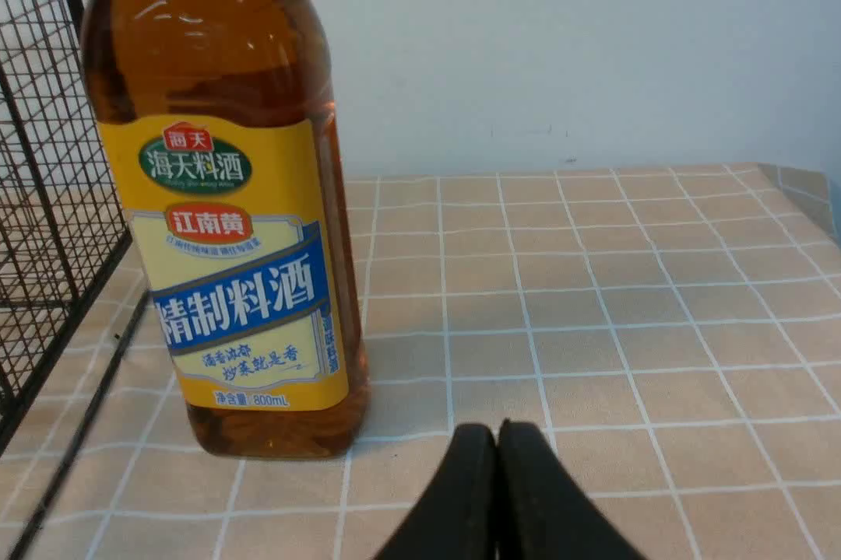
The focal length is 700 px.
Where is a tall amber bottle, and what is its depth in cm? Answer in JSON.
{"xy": [207, 68], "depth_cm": 22.1}
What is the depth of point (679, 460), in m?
0.32
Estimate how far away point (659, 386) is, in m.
0.37
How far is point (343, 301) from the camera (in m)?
0.29
